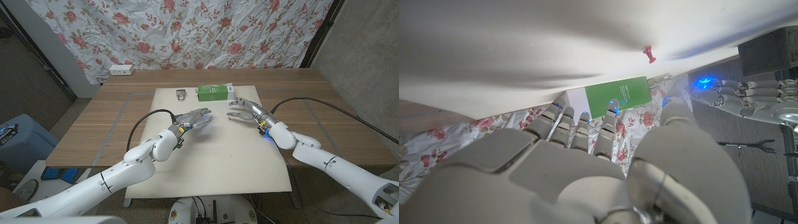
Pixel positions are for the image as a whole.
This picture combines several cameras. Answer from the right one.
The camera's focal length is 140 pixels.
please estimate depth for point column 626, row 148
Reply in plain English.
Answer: I'd estimate 70.1 centimeters.
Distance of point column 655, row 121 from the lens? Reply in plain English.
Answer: Roughly 82.7 centimeters from the viewpoint.
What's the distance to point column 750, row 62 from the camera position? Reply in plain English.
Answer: Estimated at 23.8 centimeters.
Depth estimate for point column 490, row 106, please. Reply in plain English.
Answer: It's 20.7 centimeters away.
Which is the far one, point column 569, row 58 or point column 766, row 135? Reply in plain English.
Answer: Point column 766, row 135 is the farther one.
